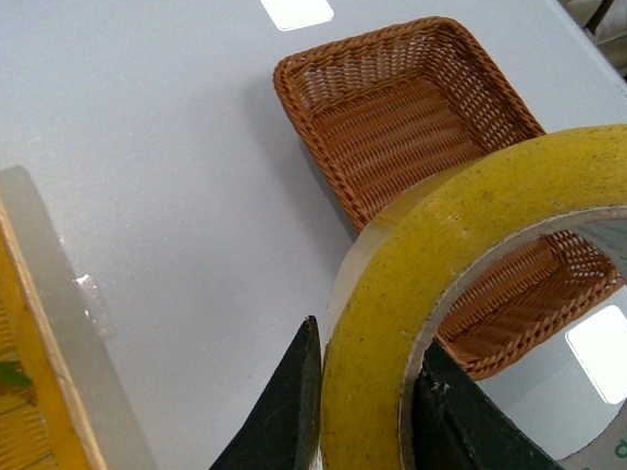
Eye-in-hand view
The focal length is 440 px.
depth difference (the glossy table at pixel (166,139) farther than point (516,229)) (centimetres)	36.2
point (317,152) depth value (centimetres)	39.3
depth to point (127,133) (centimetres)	43.4
